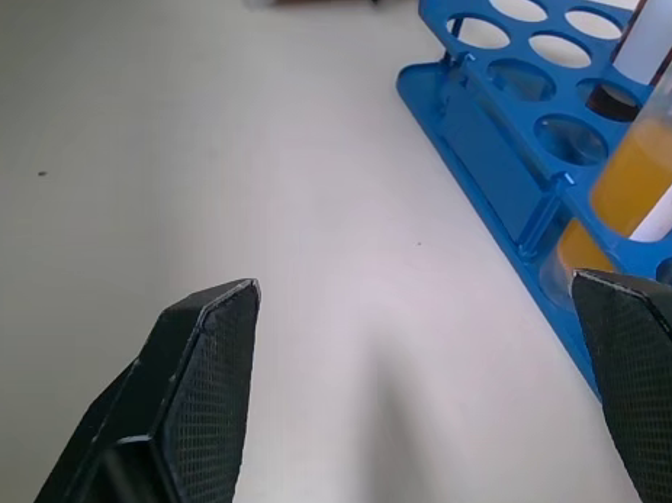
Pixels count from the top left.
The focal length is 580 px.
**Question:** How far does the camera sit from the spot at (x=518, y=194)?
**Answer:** I'd say 20.8cm.

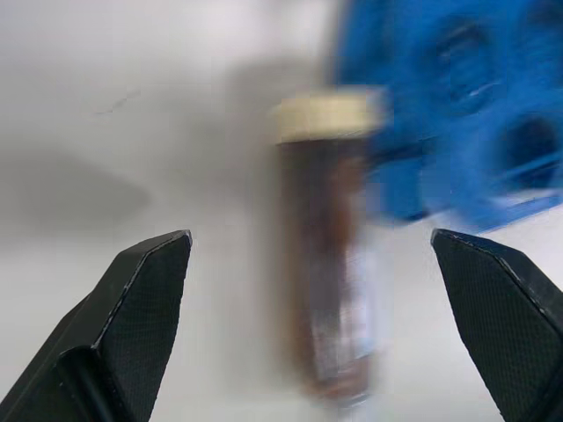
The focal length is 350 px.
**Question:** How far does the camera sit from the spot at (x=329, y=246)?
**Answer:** I'd say 11.9cm.

